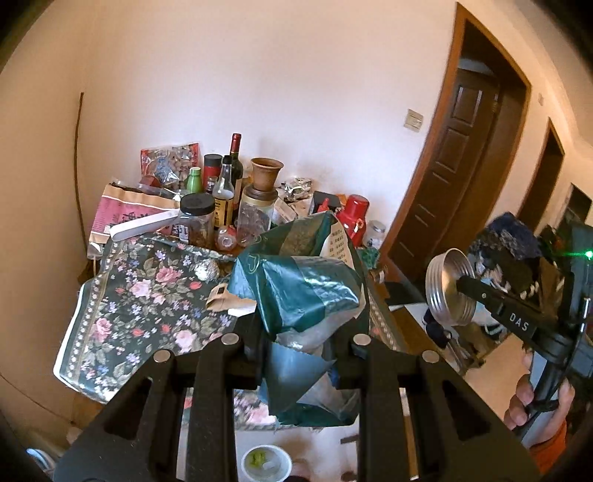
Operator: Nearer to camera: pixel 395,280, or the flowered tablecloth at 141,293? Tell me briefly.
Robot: Going with the flowered tablecloth at 141,293.
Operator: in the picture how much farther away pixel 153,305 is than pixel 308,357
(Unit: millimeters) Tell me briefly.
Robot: Roughly 326 mm.
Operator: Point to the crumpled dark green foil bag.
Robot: 300,297
